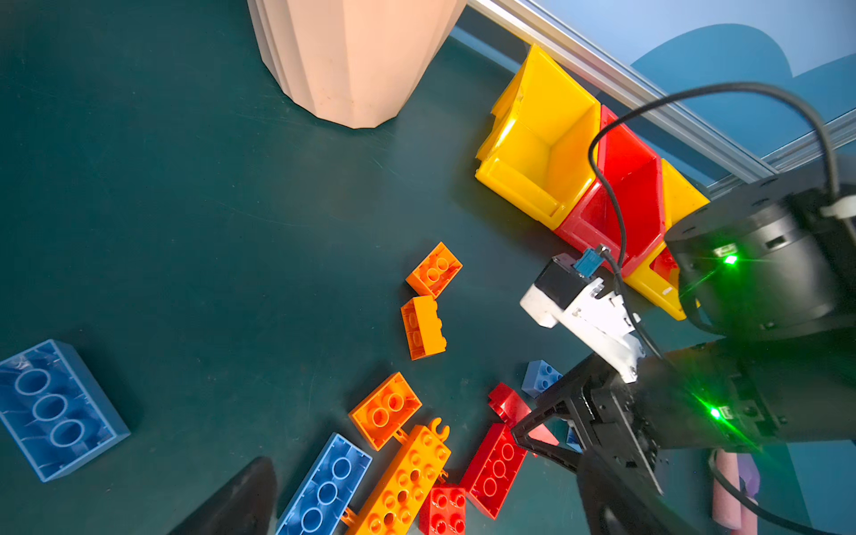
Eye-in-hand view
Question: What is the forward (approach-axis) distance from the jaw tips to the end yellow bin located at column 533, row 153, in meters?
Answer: 0.407 m ahead.

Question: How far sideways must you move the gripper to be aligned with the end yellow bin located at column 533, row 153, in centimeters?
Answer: Just about 16.9 cm right.

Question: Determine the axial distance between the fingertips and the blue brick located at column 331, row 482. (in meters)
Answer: Roughly 0.072 m.

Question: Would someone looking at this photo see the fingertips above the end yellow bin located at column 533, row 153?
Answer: No.

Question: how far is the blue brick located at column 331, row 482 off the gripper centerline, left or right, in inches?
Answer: Around 2.4 in left.

